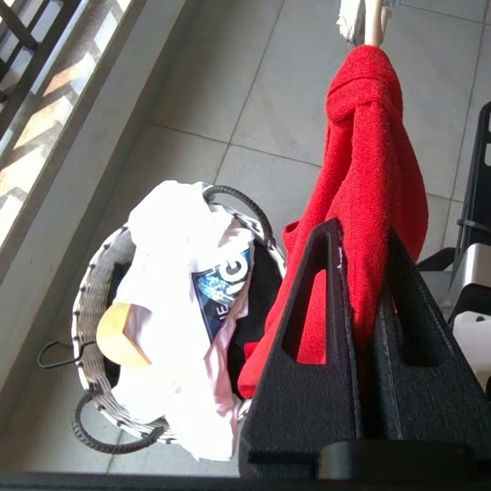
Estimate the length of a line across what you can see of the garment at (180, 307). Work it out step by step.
Actual size ~ 39.3 cm
Opposite edges: (170, 426), (192, 185)
Apparent size = sqrt((192 - 170)**2 + (426 - 185)**2) = 242 px
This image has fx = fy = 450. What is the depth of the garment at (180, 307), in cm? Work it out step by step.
Depth = focal length * actual size / apparent size = 450 * 39.3 / 242 = 73.1 cm
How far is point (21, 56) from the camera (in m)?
0.884
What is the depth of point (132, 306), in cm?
72.7
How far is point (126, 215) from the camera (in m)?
1.167
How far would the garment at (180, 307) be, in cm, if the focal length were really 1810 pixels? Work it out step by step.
Depth = focal length * actual size / apparent size = 1810 * 39.3 / 242 = 293.9 cm
